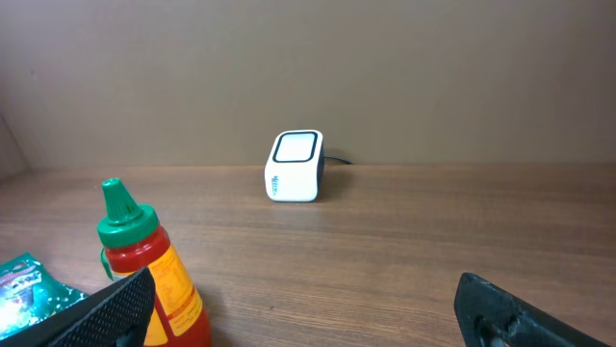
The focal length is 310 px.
Question: Give the along-axis distance from the fingertip plane to the green packet. Answer in a sentence.
Answer: It's 18.9 cm.

Question: If I want the fingers aimed exactly at the green packet, how do I shift them without going forward? Answer in a sentence.
Answer: Adjust 31.1 cm to the left and 20.6 cm down.

Question: What's the left-right separation from the fingertips to the white cube scanner? Tell me briefly.
Answer: Just about 1.8 cm to the left.

Question: How much left-right adjustment before the fingers are lined up with the bottle? Tell me briefly.
Answer: 12.0 cm to the left, approximately.

